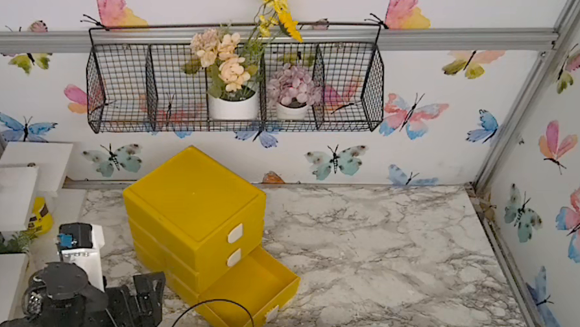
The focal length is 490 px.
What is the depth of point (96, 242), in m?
0.588
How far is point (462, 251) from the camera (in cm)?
110.9
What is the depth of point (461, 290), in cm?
104.7
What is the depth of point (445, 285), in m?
1.054
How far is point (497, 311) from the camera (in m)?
1.012
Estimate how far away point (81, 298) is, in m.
0.482
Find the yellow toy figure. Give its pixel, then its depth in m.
(41, 218), 1.078 m
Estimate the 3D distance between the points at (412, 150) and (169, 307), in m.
0.688
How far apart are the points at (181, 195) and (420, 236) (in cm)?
58.6
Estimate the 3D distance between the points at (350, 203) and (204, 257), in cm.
51.3
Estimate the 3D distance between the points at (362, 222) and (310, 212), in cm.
12.6
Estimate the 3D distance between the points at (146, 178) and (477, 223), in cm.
78.7
